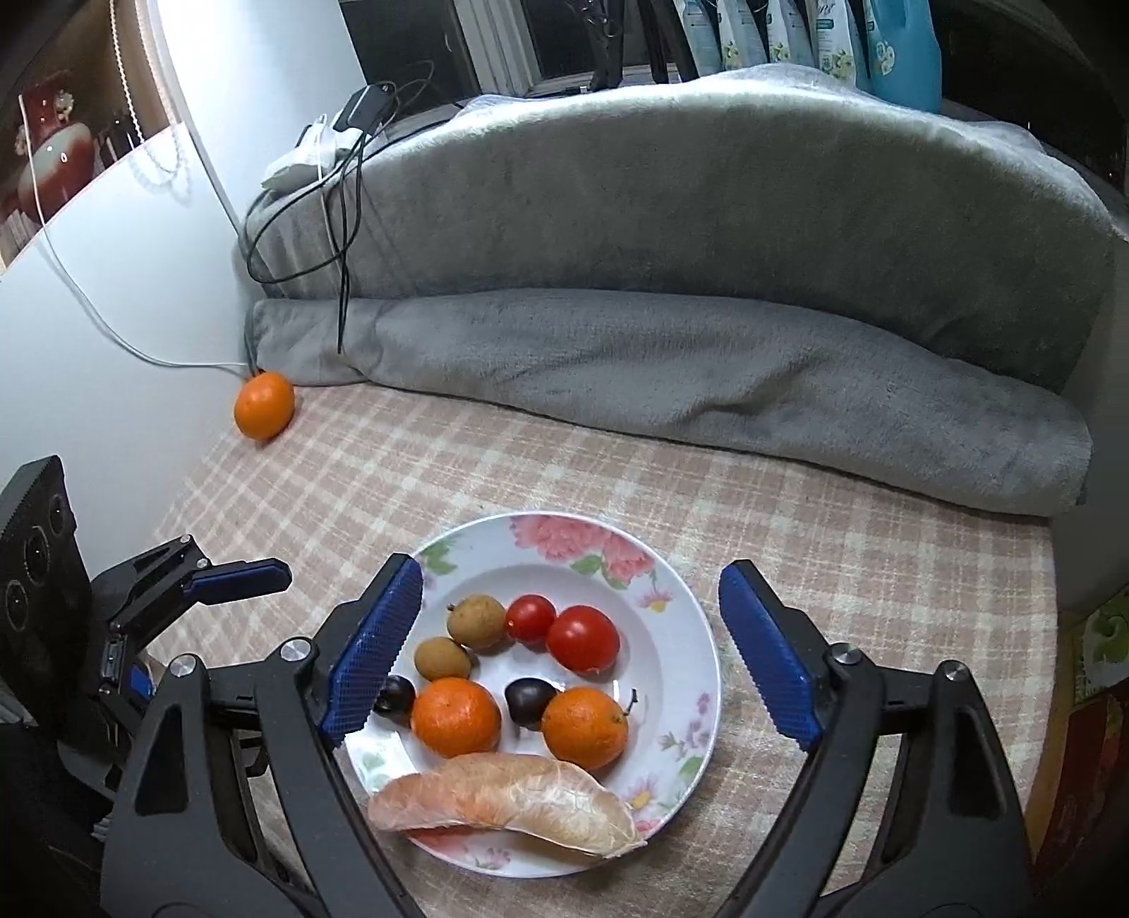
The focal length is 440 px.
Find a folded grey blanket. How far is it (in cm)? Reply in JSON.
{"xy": [706, 368], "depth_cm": 24.1}
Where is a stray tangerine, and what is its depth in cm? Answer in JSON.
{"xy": [263, 404], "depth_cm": 35.9}
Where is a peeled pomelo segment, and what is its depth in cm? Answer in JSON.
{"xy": [509, 806], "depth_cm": 11.6}
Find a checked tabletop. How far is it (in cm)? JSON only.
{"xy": [847, 537], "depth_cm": 19.8}
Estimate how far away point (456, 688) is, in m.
0.17
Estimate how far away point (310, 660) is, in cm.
6.5
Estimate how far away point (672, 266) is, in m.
0.24
